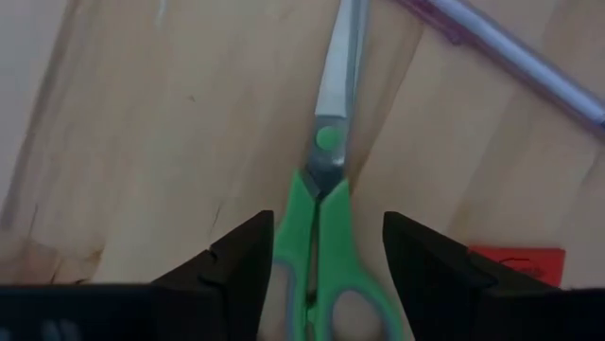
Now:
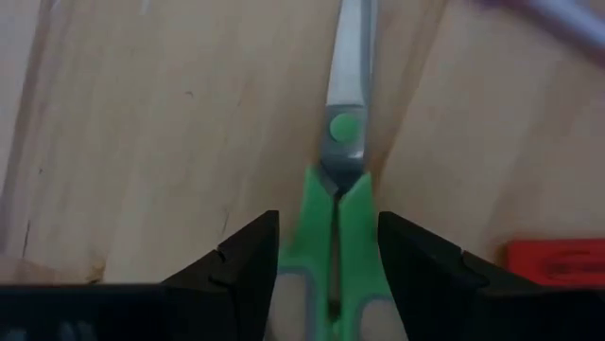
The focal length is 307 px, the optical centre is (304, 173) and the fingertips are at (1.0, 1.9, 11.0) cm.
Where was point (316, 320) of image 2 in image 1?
[293, 307]
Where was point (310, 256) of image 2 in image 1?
[292, 251]
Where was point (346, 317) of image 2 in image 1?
[321, 305]
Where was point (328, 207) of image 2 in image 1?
[310, 208]
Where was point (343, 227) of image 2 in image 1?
[322, 226]
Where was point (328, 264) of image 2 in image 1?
[308, 259]
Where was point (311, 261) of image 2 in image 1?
[293, 256]
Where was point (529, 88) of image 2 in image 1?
[487, 113]
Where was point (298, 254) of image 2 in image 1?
[281, 248]
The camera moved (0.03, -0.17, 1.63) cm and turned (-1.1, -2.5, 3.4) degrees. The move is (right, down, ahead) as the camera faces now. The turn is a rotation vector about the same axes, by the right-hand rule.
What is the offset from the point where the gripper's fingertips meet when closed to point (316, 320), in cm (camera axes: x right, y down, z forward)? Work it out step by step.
In image 1: (293, 307)
Lens distortion: small
With the camera's turn undone = (293, 307) rotated by (1.1, 2.5, -3.4) degrees = (314, 300)
Parallax in y = 300 - 320 = -20 px
Pixels from centre = 300 - 173 = 127 px
Depth = (focal length * move down - pixels from centre * move ahead) / parallax = (307 * (-0.17) - 127 * 1.63) / (-20) = (-52.19 - 207.01) / (-20) = -259.2 / (-20) = 13.0 cm
Right of the camera = (x - centre x) * depth / focal length = (316 - 304) * 13.0 / 307 = 0.5 cm
Down from the camera = (y - centre y) * depth / focal length = (320 - 173) * 13.0 / 307 = 6.2 cm
Offset = (right, down, depth) - fingertips = (0.5, 6.2, 13.0) - (1.0, 1.9, 11.0) = (-0.5, 4.3, 2.0) cm
Is that point where the fingertips would close? no
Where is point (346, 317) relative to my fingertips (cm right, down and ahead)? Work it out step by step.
In image 1: (321, 305)
Lens distortion: small
With the camera's turn undone = (321, 305) rotated by (1.1, 2.5, -3.4) degrees = (342, 297)
Parallax in y = 297 - 317 = -20 px
Pixels from centre = 297 - 173 = 124 px
Depth = (focal length * move down - pixels from centre * move ahead) / parallax = (307 * (-0.17) - 124 * 1.63) / (-20) = (-52.19 - 202.12) / (-20) = -254.31 / (-20) = 12.7 cm
Right of the camera = (x - centre x) * depth / focal length = (346 - 304) * 12.7 / 307 = 1.7 cm
Down from the camera = (y - centre y) * depth / focal length = (317 - 173) * 12.7 / 307 = 6.0 cm
Offset = (right, down, depth) - fingertips = (1.7, 6.0, 12.7) - (1.0, 1.9, 11.0) = (0.7, 4.1, 1.7) cm
Is that point where the fingertips would close? no
